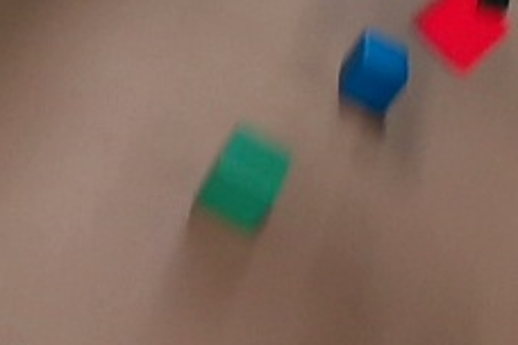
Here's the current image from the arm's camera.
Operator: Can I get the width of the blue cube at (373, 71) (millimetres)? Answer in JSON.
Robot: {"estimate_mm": 62}
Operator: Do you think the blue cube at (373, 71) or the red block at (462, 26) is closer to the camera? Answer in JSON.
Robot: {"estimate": "red block"}
